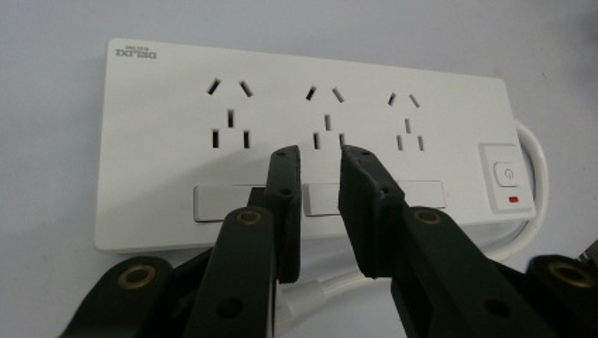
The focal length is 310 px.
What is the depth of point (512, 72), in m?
0.23
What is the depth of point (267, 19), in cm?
17.4
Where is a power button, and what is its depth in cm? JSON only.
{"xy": [507, 172], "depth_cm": 16.5}
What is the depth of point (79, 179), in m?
0.13
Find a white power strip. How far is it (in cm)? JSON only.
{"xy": [208, 106], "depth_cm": 12.8}
